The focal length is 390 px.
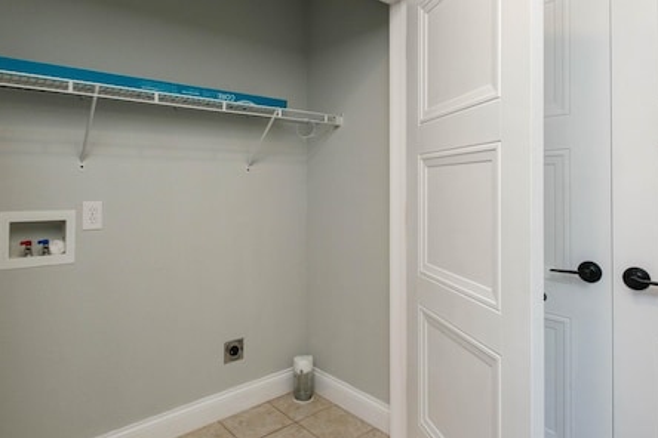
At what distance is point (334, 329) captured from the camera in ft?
7.61

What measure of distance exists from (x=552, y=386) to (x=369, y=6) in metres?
1.93

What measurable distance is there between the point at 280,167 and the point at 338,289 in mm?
793

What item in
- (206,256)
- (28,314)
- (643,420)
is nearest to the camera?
(643,420)

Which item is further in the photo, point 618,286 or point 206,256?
point 206,256

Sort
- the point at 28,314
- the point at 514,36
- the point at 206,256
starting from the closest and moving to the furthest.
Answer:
the point at 514,36
the point at 28,314
the point at 206,256

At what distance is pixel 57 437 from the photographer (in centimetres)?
164

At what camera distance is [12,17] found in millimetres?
1482

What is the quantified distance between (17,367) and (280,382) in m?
1.30

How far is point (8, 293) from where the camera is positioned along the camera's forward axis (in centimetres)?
152

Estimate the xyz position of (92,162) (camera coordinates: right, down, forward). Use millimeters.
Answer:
(-1040, -253, 1695)

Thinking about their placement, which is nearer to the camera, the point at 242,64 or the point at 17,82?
the point at 17,82

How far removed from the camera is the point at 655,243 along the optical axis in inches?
50.0

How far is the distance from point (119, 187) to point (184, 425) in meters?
1.22

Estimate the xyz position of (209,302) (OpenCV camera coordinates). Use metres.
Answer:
(-0.64, 0.44, 2.08)

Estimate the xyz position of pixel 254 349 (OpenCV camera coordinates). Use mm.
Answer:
(-431, 744, 2255)

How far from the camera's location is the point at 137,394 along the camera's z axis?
72.7 inches

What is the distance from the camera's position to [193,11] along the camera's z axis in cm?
196

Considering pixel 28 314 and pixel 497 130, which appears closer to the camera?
pixel 497 130

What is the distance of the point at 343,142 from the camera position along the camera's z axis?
2.22 m

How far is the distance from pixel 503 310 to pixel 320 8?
2023 mm

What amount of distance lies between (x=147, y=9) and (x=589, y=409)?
8.05 feet

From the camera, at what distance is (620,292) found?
1.34m
